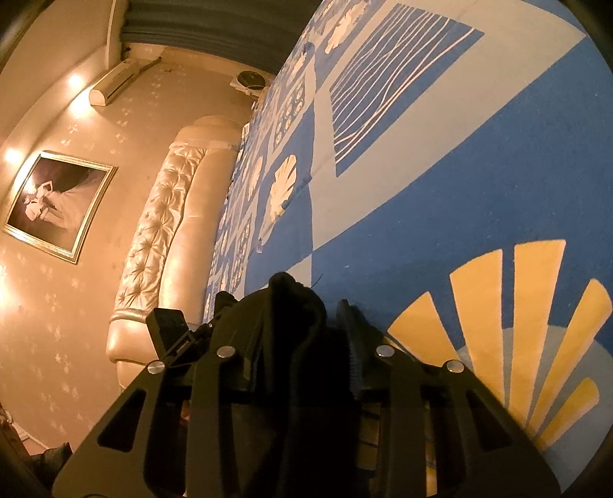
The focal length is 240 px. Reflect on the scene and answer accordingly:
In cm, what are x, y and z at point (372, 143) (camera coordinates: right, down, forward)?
(4.2, -6.7, 13.8)

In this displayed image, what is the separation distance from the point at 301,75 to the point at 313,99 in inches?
9.67

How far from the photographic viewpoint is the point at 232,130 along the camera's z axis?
65.38 inches

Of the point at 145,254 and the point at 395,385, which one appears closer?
the point at 395,385

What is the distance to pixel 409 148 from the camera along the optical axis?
10.6 cm

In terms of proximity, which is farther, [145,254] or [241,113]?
[241,113]

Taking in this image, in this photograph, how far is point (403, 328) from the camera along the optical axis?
89 mm

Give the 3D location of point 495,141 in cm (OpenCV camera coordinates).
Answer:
(7.1, -4.0, 6.0)

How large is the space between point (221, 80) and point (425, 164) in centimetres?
318.8

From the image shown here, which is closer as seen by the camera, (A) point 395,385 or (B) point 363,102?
(A) point 395,385

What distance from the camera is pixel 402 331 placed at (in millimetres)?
89

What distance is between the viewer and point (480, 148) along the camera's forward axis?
6.7cm

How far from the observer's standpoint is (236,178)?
1250mm

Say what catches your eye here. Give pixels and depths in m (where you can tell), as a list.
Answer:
- black pants [295,307]
- bedspread [422,211]: 0.093 m
- cream tufted headboard [165,230]: 1.262 m

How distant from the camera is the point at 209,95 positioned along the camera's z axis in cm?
208.6

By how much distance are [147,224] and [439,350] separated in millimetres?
1613

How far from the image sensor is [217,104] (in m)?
2.07

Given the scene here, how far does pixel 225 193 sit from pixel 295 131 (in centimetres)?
122.8
